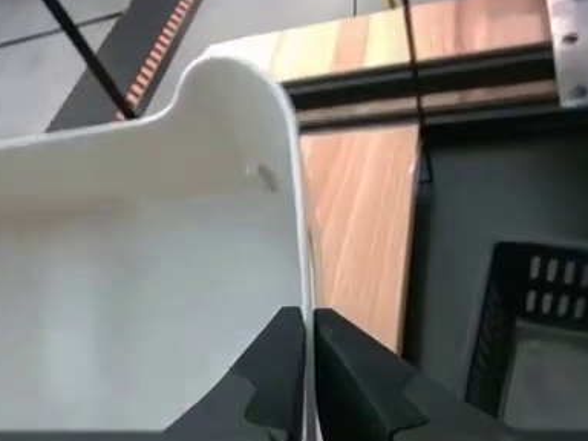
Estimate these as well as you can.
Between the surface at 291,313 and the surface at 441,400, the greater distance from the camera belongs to the surface at 291,313.
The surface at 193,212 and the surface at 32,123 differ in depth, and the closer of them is the surface at 193,212.
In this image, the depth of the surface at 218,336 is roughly 179 mm.
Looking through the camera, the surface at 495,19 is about 413 mm away.
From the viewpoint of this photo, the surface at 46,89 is 2532 mm away.
